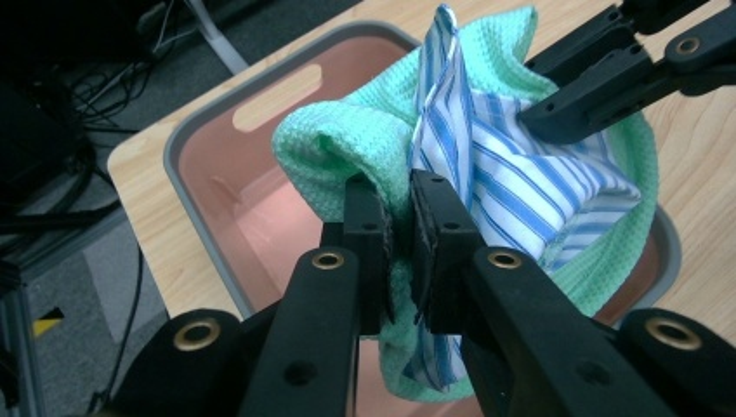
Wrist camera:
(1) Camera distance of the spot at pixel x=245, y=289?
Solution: approx. 20.5 cm
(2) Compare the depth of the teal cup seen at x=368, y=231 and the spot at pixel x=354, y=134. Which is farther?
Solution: no teal cup visible
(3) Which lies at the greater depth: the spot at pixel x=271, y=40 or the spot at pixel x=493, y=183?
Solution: the spot at pixel x=271, y=40
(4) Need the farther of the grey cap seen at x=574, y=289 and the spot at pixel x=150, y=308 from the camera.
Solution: not in view
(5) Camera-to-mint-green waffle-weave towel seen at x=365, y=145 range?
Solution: approx. 9.1 cm
